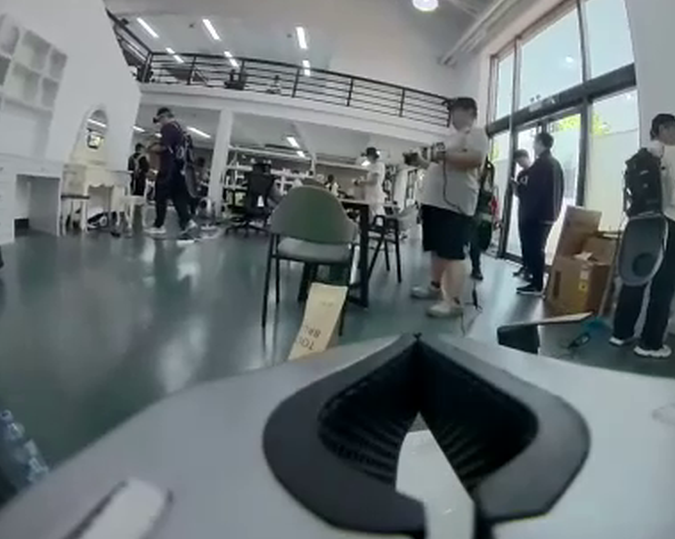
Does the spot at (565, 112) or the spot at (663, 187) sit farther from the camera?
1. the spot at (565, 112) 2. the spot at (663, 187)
1.
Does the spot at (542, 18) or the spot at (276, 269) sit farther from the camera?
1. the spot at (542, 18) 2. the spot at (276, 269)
1.
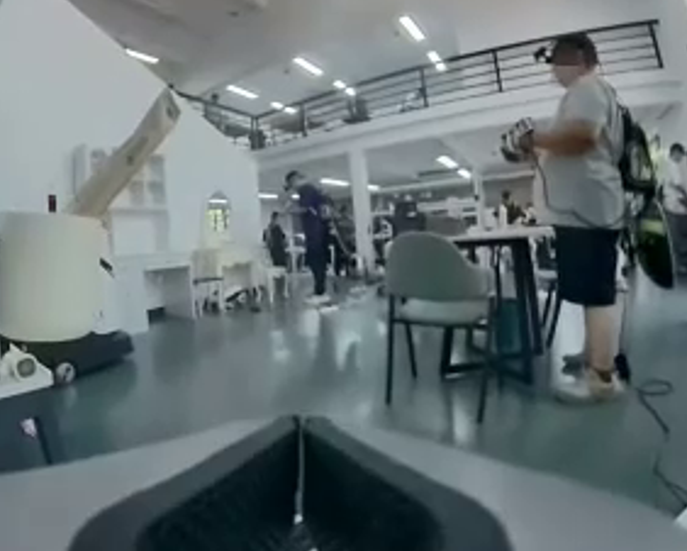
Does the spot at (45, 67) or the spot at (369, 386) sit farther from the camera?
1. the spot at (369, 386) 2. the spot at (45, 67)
2.
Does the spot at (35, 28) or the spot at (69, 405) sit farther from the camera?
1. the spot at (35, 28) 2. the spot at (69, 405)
1.
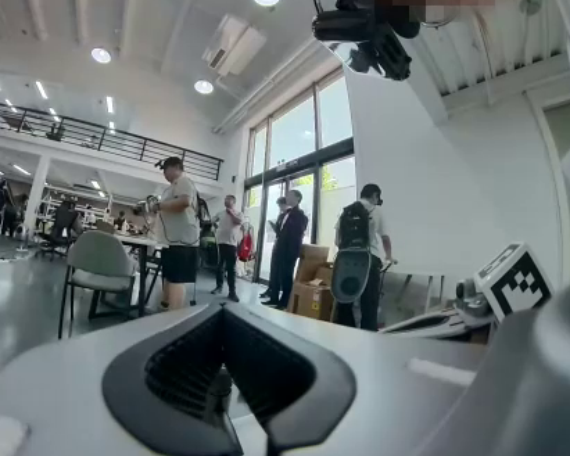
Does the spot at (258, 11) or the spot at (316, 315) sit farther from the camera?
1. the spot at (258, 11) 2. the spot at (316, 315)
1.
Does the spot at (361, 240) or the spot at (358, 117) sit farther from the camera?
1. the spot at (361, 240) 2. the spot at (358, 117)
2.
